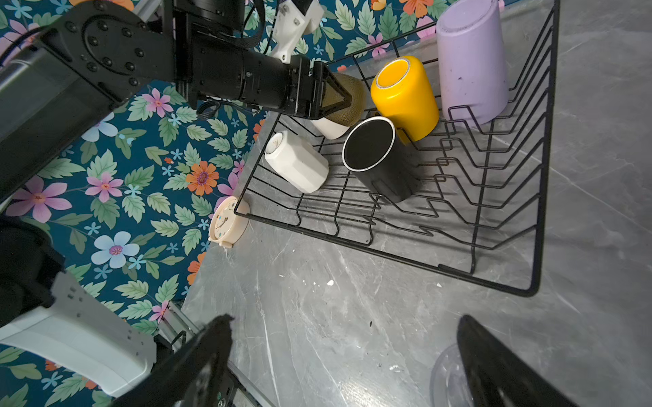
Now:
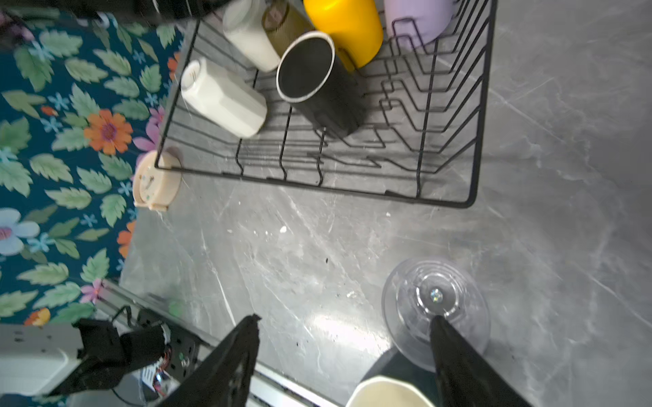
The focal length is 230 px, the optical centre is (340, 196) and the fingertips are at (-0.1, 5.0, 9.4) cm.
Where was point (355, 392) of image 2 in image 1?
out of view
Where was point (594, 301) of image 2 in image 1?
out of view
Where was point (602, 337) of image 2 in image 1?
out of view
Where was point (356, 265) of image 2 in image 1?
[402, 335]
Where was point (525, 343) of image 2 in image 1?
out of view
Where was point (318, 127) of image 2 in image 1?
[374, 192]
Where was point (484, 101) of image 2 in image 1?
[545, 188]
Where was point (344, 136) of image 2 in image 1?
[397, 202]
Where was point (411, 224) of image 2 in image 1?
[465, 299]
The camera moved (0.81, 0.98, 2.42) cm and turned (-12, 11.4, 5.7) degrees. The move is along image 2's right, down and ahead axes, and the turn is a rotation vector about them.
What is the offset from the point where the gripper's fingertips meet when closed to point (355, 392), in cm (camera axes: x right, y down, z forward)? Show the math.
Match in image 1: out of view, so can't triangulate
Estimated depth ≈ 18.4 cm
Right of the camera ≈ 1.1 cm
Down from the camera ≈ 14.8 cm
From the fingertips = (right, down, depth) - fingertips = (1.1, 14.8, 18.4) - (-0.1, 5.0, 9.4) = (1.2, 9.8, 9.0) cm
Between the fingers? no
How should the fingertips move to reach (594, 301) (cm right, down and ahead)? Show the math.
Match in image 1: out of view, so can't triangulate
Estimated depth ≈ 21.1 cm
Right of the camera ≈ 23.4 cm
Down from the camera ≈ 9.2 cm
From the fingertips = (right, down, depth) - fingertips = (23.4, 9.2, 21.1) - (-0.1, 5.0, 9.4) = (23.5, 4.2, 11.7) cm
Between the fingers? no
